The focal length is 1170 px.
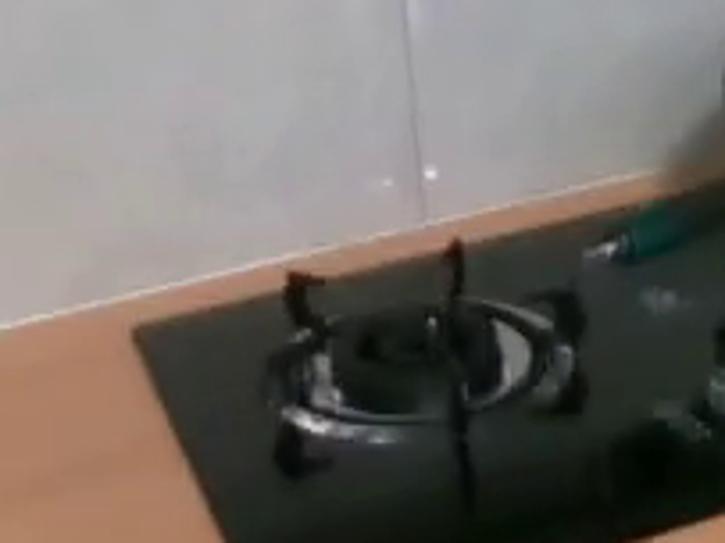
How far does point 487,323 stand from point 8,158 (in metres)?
0.395

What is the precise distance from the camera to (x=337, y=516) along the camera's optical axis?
639 millimetres

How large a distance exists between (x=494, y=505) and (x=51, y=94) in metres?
0.488

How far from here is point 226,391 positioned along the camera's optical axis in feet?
2.594

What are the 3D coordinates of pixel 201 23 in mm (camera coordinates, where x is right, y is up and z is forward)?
(-125, 187, 921)

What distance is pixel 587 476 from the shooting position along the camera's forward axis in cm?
64.4

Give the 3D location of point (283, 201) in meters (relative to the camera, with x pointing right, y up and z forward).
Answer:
(-0.068, 0.055, 0.998)

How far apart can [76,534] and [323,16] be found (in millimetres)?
478

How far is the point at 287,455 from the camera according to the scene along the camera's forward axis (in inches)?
27.70

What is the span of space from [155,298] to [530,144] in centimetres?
35.7

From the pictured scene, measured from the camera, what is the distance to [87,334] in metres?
0.911

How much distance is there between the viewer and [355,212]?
3.360 ft

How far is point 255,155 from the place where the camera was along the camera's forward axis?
0.975 m

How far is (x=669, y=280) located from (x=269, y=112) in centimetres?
34.4

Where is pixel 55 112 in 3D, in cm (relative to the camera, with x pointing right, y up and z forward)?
(-23.6, 11.9, 90.7)

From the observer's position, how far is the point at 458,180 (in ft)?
3.430

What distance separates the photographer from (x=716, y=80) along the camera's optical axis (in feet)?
3.573

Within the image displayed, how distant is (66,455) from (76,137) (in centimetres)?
28.6
